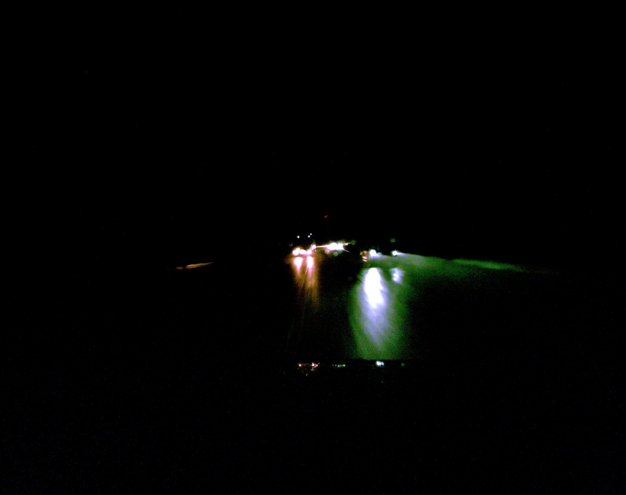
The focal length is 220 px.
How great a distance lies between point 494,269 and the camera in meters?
10.1

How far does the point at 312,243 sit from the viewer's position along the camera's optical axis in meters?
38.0

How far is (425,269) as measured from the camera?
14.6 meters

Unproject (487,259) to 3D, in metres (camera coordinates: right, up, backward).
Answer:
(8.45, -0.46, -10.71)

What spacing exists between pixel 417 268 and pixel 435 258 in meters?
1.32

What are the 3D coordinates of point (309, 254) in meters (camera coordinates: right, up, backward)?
(-0.91, -0.71, -37.70)

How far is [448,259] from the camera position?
540 inches

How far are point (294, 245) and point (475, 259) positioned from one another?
43.0 m

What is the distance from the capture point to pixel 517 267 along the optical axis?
29.6 ft

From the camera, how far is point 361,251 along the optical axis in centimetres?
2034

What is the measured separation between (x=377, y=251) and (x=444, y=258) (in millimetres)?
6605

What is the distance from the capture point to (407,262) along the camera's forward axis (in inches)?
773

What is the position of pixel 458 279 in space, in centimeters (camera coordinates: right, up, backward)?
(678, -137, -1034)

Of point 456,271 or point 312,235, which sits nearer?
point 456,271

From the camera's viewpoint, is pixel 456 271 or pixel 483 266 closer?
pixel 483 266

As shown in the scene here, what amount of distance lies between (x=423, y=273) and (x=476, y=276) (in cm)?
244

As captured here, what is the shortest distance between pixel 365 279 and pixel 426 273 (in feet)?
13.7

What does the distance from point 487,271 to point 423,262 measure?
601 centimetres

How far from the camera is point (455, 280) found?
393 inches

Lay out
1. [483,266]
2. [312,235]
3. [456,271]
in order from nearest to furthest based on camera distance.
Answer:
1. [483,266]
2. [456,271]
3. [312,235]

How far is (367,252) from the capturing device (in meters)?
20.1

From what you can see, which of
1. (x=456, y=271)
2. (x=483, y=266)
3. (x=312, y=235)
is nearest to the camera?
(x=483, y=266)
